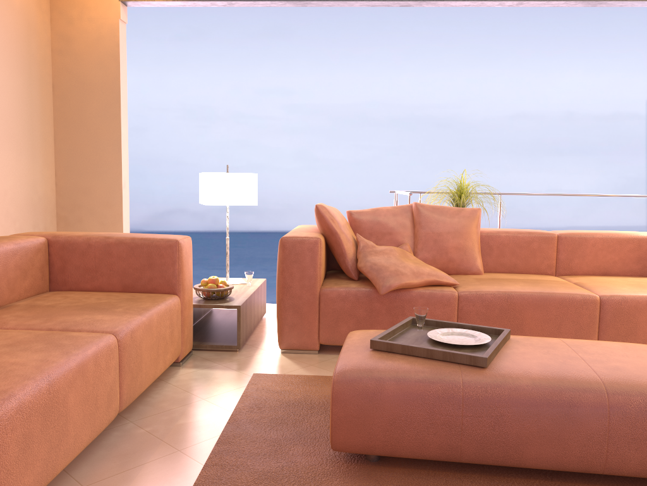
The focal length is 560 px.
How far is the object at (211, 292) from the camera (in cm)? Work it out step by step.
Edge pixels: (193, 288), (232, 289)
Real size ≈ 23.4 cm
Size in pixels = √((232 − 193)² + (289 − 288)²) = 39 px
Depth = focal length × real size / size in pixels = 560 × 23.4 / 39 = 336.0 cm
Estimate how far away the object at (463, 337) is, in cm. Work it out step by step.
Edge pixels: (427, 333), (491, 338)
Real size ≈ 24.8 cm
Size in pixels = √((491 − 427)² + (338 − 333)²) = 64 px
Depth = focal length × real size / size in pixels = 560 × 24.8 / 64 = 217.0 cm
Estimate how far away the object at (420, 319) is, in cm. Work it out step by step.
Edge pixels: (421, 307), (420, 329)
Real size ≈ 9.2 cm
Size in pixels = √((421 − 420)² + (329 − 307)²) = 22 px
Depth = focal length × real size / size in pixels = 560 × 9.2 / 22 = 234.2 cm
